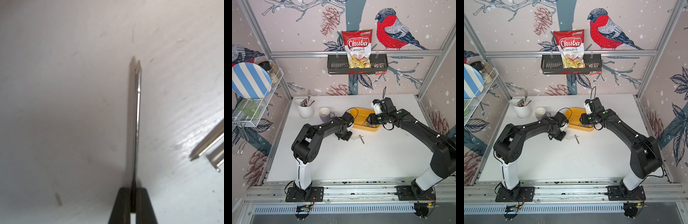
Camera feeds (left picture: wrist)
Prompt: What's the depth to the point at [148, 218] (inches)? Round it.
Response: Approximately 3in.

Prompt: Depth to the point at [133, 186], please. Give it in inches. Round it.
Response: Depth: 3in.

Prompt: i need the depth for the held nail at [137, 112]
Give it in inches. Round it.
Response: I'd say 3in.

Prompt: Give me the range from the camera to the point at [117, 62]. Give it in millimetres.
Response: It's about 67mm away.

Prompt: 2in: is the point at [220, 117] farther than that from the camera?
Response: Yes

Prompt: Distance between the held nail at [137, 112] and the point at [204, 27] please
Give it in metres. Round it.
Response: I get 0.04m.

